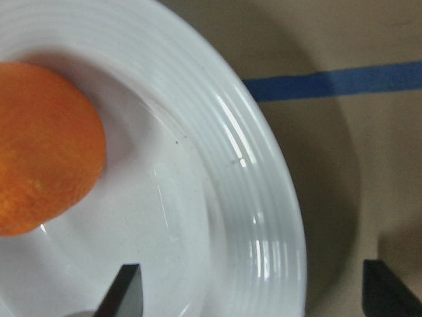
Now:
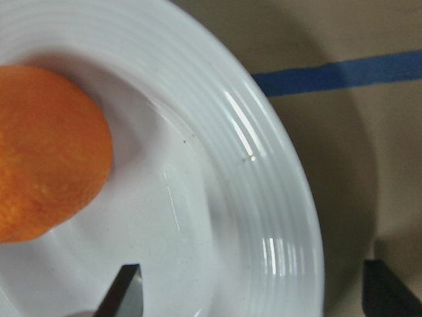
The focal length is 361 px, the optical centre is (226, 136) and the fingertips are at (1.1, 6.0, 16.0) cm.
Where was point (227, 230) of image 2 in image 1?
[215, 230]
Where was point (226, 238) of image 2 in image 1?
[214, 237]
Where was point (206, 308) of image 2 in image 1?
[193, 305]
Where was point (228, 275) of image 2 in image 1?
[214, 273]
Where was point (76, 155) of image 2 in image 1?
[70, 152]
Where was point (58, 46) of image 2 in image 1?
[56, 45]
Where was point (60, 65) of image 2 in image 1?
[57, 64]
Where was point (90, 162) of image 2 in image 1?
[84, 159]
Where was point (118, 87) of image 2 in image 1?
[114, 88]
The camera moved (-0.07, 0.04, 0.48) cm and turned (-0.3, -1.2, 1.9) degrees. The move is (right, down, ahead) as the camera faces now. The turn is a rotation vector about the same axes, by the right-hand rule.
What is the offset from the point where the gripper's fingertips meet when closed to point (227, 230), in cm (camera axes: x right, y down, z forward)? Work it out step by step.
In image 1: (215, 230)
Lens distortion: small
Without the rotation = (215, 230) rotated by (0.3, 1.2, -1.9) degrees = (226, 228)
Disparity in y = 228 − 230 = -2 px, too small to triangulate
Depth by eye ≈ 15.3 cm
Right of the camera = (x − centre x) × depth / focal length = (227 − 226) × 15.3 / 361 = 0.0 cm
Down from the camera = (y − centre y) × depth / focal length = (230 − 136) × 15.3 / 361 = 4.0 cm
Offset = (right, down, depth) − fingertips = (0.0, 4.0, 15.3) − (1.1, 6.0, 16.0) = (-1.1, -2.0, -0.7) cm
Between the fingers? no
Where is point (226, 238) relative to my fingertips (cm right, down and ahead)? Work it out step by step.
In image 1: (214, 237)
Lens distortion: small
Without the rotation = (214, 237) rotated by (0.3, 1.2, -1.9) degrees = (225, 235)
Disparity in y = 235 − 238 = -3 px, too small to triangulate
Depth by eye ≈ 15.5 cm
Right of the camera = (x − centre x) × depth / focal length = (226 − 226) × 15.5 / 361 = 0.0 cm
Down from the camera = (y − centre y) × depth / focal length = (238 − 136) × 15.5 / 361 = 4.4 cm
Offset = (right, down, depth) − fingertips = (0.0, 4.4, 15.5) − (1.1, 6.0, 16.0) = (-1.1, -1.6, -0.5) cm
Between the fingers? maybe
